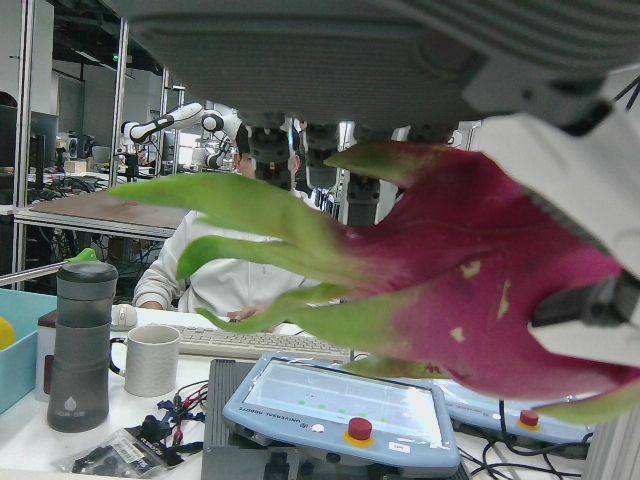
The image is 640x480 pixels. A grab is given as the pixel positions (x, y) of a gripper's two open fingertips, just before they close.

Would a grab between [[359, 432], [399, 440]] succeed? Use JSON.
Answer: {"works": false, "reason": "finger_hits_object"}

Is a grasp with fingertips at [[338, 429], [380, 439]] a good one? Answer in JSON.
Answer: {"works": true}

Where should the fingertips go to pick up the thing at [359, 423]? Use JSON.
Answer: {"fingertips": [[339, 429], [378, 438]]}

